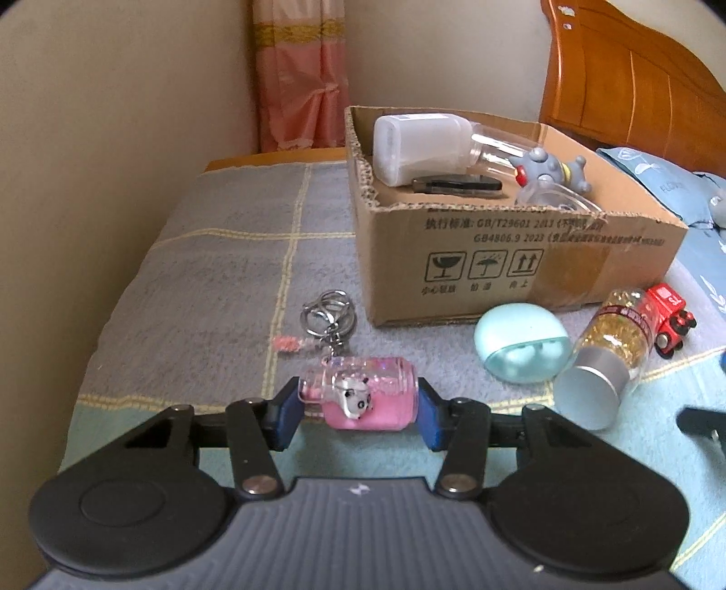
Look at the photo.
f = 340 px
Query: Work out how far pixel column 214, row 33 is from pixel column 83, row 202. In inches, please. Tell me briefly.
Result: Around 17.8 in.
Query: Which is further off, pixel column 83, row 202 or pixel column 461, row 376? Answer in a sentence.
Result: Pixel column 83, row 202 is the more distant one.
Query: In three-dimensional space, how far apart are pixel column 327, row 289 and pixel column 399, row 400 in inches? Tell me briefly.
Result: 4.2 in or so.
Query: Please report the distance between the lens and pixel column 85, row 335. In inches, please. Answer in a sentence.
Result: I'd say 8.8 in.
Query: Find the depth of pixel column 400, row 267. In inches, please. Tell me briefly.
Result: 6.4 in from the camera.
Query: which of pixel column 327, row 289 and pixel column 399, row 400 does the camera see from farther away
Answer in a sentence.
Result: Pixel column 327, row 289 is further away.
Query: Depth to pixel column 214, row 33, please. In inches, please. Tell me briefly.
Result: Looks like 16.7 in.
